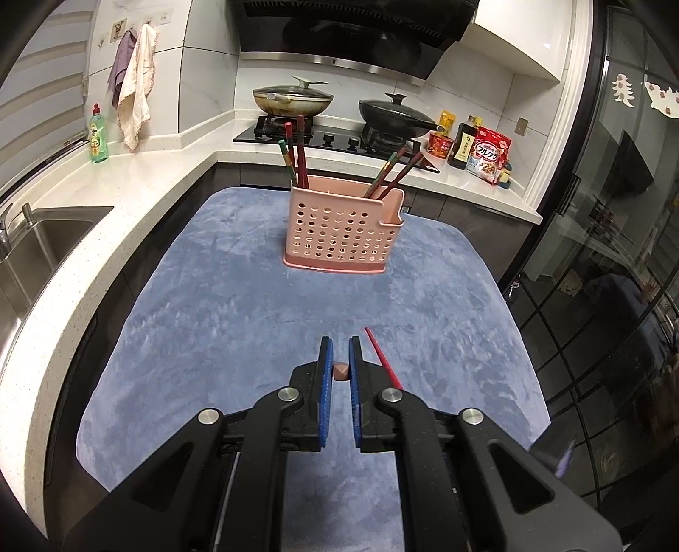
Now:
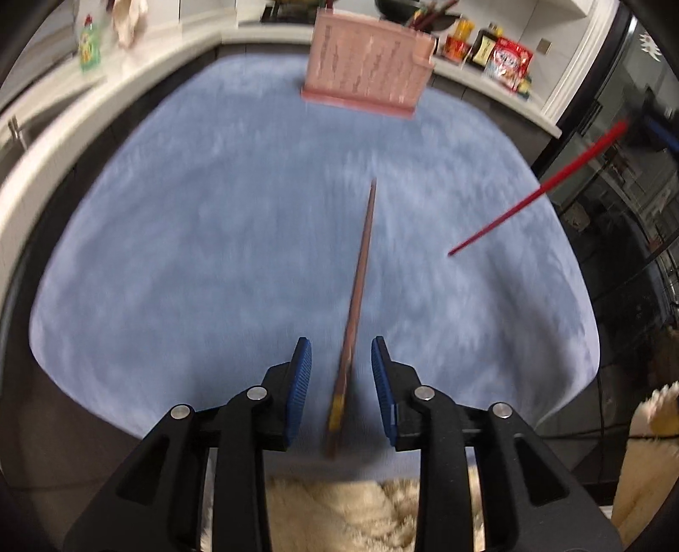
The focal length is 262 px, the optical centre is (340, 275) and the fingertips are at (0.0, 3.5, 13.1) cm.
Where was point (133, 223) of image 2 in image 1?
[158, 395]
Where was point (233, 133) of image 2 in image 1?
[226, 313]
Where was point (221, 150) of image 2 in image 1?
[218, 332]
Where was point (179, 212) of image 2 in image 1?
[193, 392]
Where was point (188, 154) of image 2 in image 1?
[192, 332]
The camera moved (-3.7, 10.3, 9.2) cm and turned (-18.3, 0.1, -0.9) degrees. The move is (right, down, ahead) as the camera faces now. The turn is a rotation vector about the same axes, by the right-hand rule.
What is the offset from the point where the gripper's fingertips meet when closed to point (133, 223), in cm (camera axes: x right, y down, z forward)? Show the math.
Match in image 1: (158, 395)
Lens distortion: too large to triangulate
Estimated depth ~ 17.0 cm
Right of the camera ~ -17.9 cm
Down from the camera ~ -4.5 cm
Offset = (right, down, depth) - fingertips = (-17.9, -4.5, 17.0) - (0.0, 3.5, 13.1) = (-17.9, -8.0, 3.9) cm
Would closing now pinch that exact spot? no
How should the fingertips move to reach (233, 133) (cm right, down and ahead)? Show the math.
Match in image 1: (226, 313)
Lens distortion: too large to triangulate
Estimated depth ~ 24.8 cm
Right of the camera ~ -12.2 cm
Down from the camera ~ -16.2 cm
Offset = (right, down, depth) - fingertips = (-12.2, -16.2, 24.8) - (0.0, 3.5, 13.1) = (-12.2, -19.7, 11.7) cm
Would closing now pinch that exact spot? no
